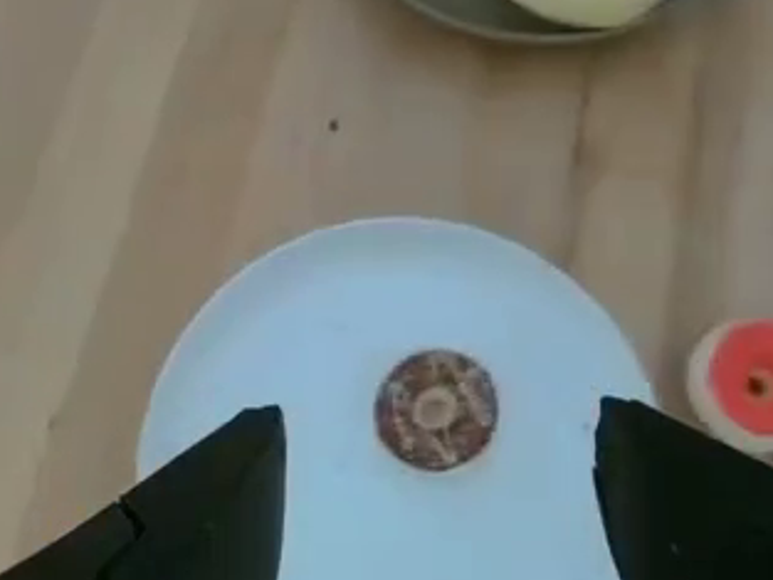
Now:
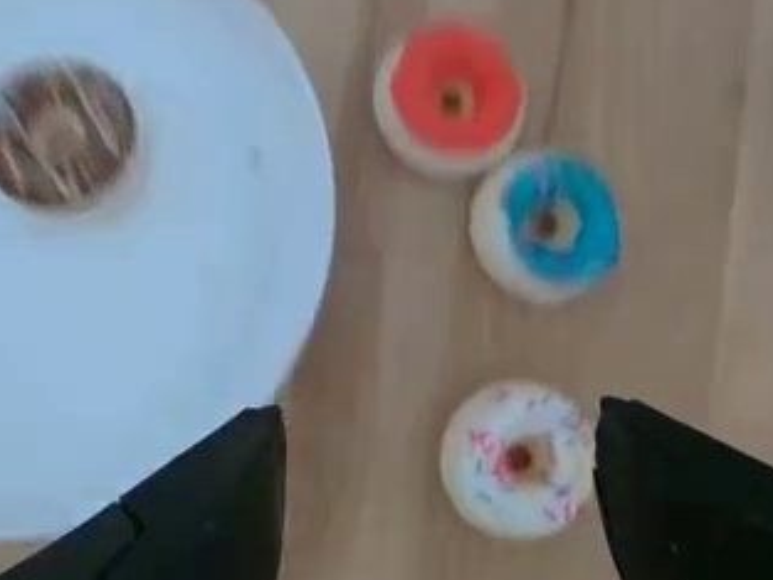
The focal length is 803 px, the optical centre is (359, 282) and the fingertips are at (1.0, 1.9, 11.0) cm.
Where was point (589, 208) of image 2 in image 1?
out of view
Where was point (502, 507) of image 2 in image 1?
out of view
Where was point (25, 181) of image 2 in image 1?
[411, 446]
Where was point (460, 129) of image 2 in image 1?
[766, 411]
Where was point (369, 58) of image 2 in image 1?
[677, 342]
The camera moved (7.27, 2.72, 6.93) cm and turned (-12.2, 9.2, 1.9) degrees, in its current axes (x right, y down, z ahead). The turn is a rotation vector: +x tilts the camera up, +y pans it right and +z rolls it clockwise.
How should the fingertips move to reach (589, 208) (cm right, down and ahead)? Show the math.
Same point in image 1: out of view, so can't triangulate
Estimated depth ≈ 25.2 cm
Right of the camera = (x - centre x) * depth / focal length = (589 - 359) * 25.2 / 803 = 7.2 cm
Down from the camera = (y - centre y) * depth / focal length = (208 - 282) * 25.2 / 803 = -2.3 cm
Offset = (right, down, depth) - fingertips = (7.2, -2.3, 25.2) - (1.0, 1.9, 11.0) = (6.2, -4.2, 14.2) cm
Would the fingertips close on that exact spot? no
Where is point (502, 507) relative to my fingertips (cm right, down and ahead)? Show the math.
Same point in image 1: out of view, so can't triangulate
Estimated depth ≈ 24.0 cm
Right of the camera = (x - centre x) * depth / focal length = (502 - 359) * 24.0 / 803 = 4.3 cm
Down from the camera = (y - centre y) * depth / focal length = (507 - 282) * 24.0 / 803 = 6.7 cm
Offset = (right, down, depth) - fingertips = (4.3, 6.7, 24.0) - (1.0, 1.9, 11.0) = (3.3, 4.8, 13.0) cm
Would the fingertips close on that exact spot? no
